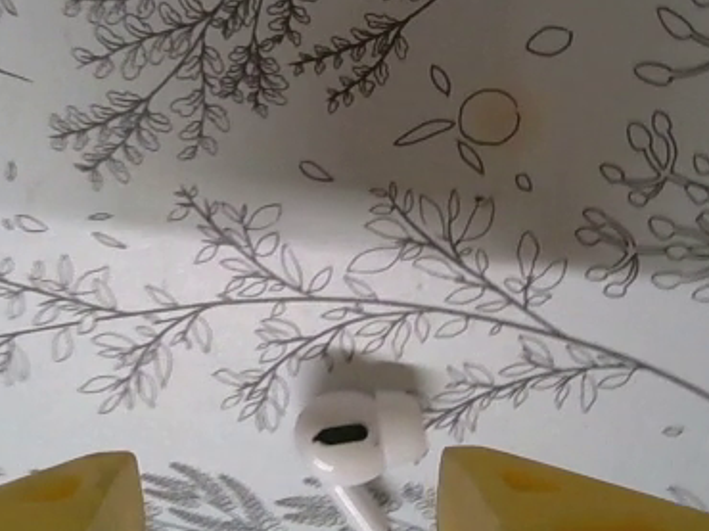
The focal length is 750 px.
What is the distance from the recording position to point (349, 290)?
127mm

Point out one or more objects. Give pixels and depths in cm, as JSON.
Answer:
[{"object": "printed tablecloth", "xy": [238, 27], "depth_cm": 10.9}]

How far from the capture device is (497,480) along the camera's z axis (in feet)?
0.276

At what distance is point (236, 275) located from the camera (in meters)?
0.127

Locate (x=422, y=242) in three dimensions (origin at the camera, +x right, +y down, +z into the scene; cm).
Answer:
(1.1, -0.4, 12.3)

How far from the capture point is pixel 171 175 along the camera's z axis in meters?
0.120

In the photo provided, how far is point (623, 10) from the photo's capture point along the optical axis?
107mm

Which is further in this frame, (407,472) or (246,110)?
(407,472)

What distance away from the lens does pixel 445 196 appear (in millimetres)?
120

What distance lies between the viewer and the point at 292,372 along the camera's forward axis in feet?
0.441

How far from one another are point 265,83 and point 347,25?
0.60 inches

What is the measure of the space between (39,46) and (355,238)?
5.9 centimetres

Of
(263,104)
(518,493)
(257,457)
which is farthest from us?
(257,457)

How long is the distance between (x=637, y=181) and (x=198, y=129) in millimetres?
68

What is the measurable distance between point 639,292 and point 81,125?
9.4 cm

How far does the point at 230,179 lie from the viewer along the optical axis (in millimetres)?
120

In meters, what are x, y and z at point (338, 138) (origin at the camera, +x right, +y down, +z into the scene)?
(-0.003, -0.020, 0.116)

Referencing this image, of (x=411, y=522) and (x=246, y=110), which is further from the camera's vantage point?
(x=411, y=522)
